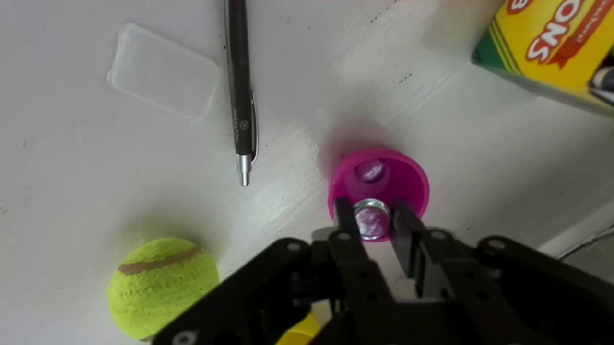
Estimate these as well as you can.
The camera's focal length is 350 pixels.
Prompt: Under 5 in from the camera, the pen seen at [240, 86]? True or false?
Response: False

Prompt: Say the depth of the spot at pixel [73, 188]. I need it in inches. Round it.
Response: 9 in

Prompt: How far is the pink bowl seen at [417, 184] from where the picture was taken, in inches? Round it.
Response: 8 in

